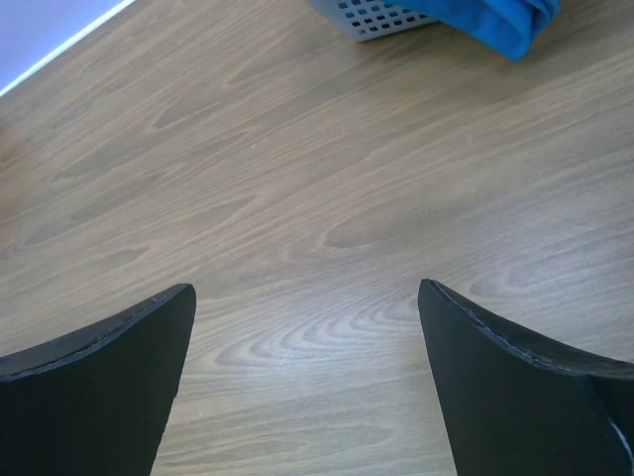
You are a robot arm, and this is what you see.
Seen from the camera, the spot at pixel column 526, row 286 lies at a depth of 9.7 inches.
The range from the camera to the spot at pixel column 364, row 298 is 11.5 inches.
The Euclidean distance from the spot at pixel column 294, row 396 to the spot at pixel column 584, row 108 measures 11.3 inches.
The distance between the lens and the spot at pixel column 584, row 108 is 10.2 inches.
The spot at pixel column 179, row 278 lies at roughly 14.8 inches from the camera.
